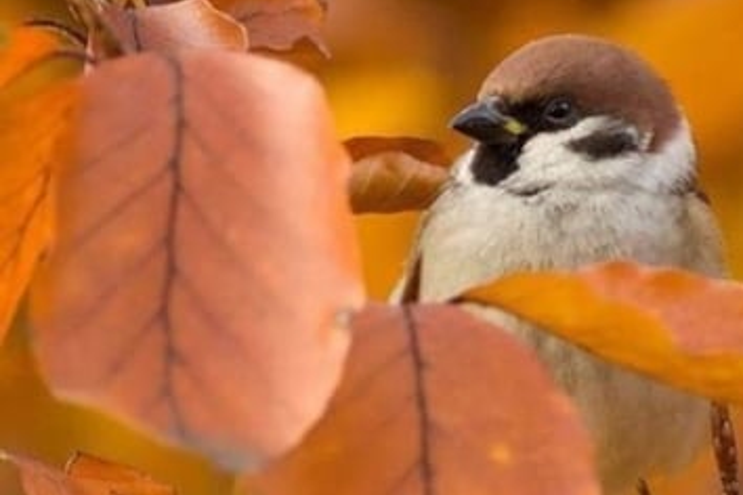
### Which is the more distant of the surface at x=739, y=156 and the sparrow?
a. the sparrow b. the surface at x=739, y=156
b

### Find the distance between the surface at x=171, y=34 and the sparrow near x=574, y=212.
a. 295 mm b. 137 mm
a

### How far into the scene is the surface at x=171, y=34, counting from the camera?
a. 663 mm b. 1260 mm
a

### How far from the camera would you say the surface at x=670, y=53 is?
a. 2159 mm b. 1163 mm
b

### I need to know if the surface at x=40, y=204 is closer than 300 mm to the camera.
a. Yes b. No
b

### need distance the surface at x=739, y=156 to the surface at x=40, y=204
a. 639 mm b. 418 mm
a

